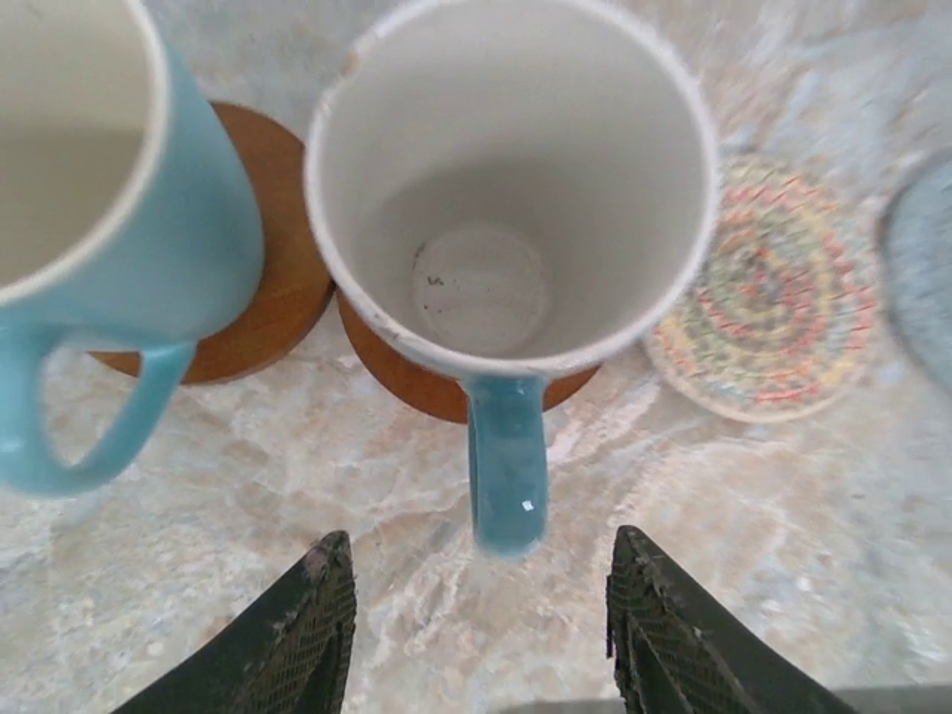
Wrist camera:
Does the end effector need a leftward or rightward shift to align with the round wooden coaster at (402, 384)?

Left

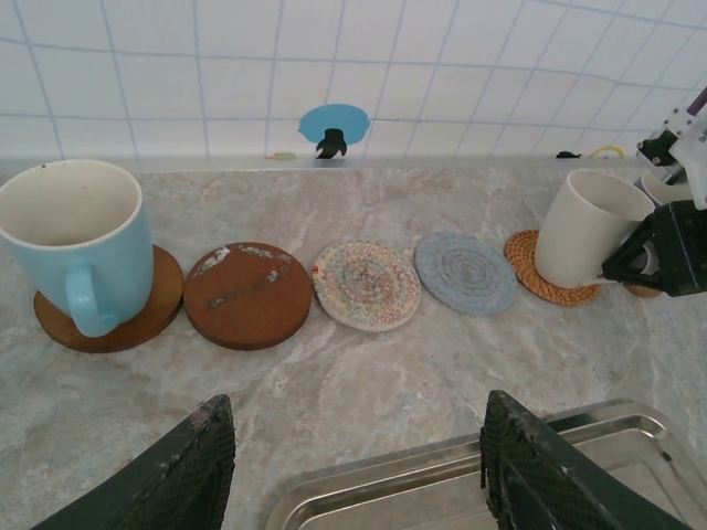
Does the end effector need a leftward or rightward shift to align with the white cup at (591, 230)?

Right

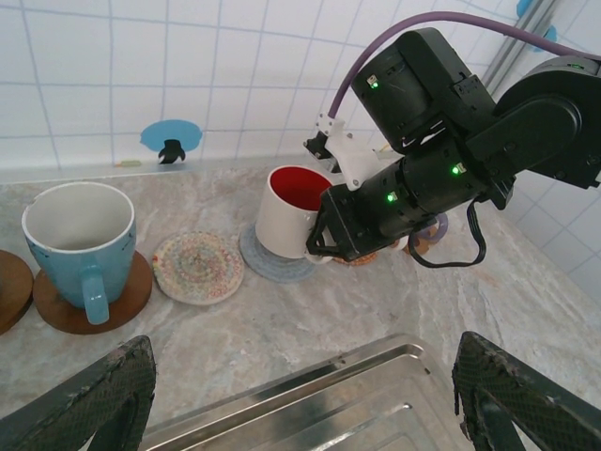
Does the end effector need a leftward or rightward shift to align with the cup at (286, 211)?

Left

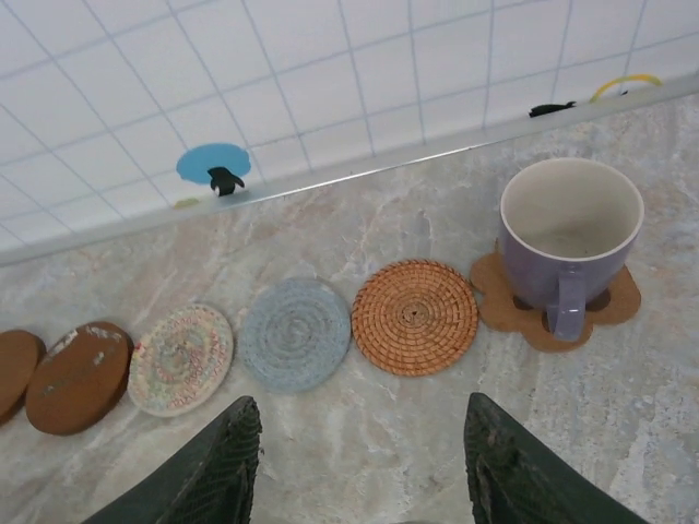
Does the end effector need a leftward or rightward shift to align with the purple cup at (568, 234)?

Right

